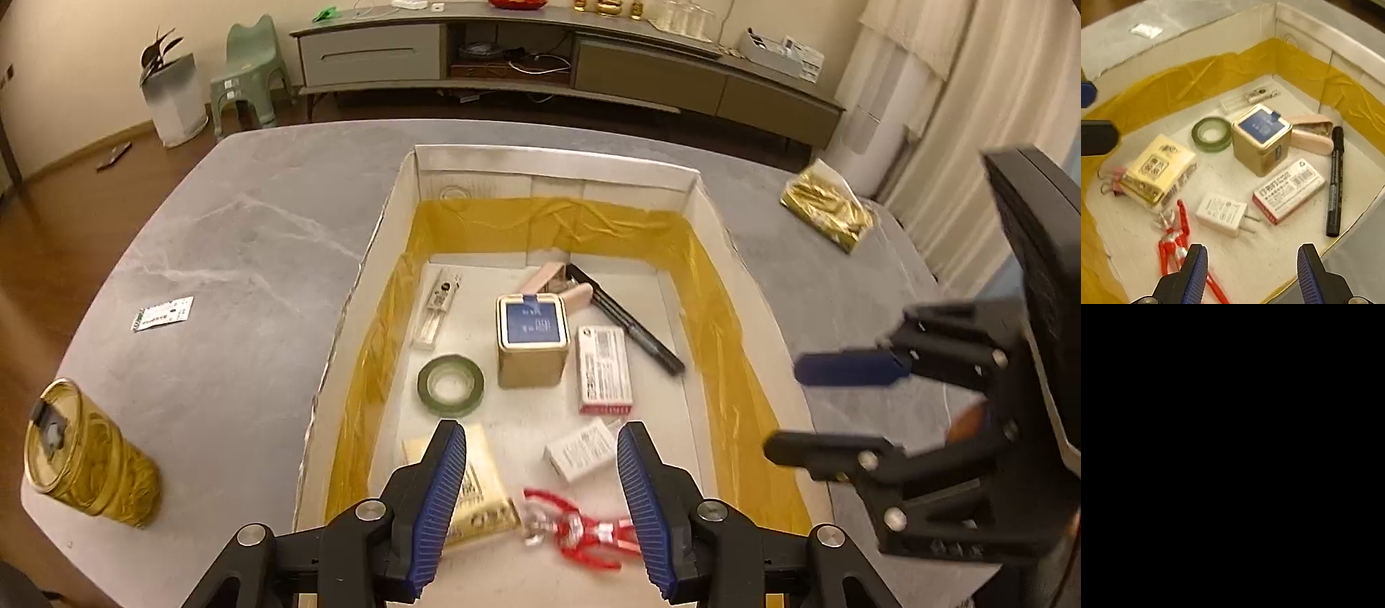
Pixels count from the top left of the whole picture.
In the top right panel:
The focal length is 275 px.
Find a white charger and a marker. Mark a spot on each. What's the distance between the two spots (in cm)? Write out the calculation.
White charger: at (1222, 213), depth ≈ 25.0 cm
Marker: at (1335, 179), depth ≈ 27.4 cm
Gap across the image ≈ 11.8 cm
Depth gap = 27.4 - 25.0 = 2.4 cm
Total distance = √(gap across the image² + depth gap²) = √(11.8² + 2.4²) = 12.0 cm
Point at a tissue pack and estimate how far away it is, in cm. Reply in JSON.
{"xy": [1159, 171], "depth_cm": 26.4}
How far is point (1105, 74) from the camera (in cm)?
20.8
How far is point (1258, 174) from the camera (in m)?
0.29
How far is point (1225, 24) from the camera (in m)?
0.25
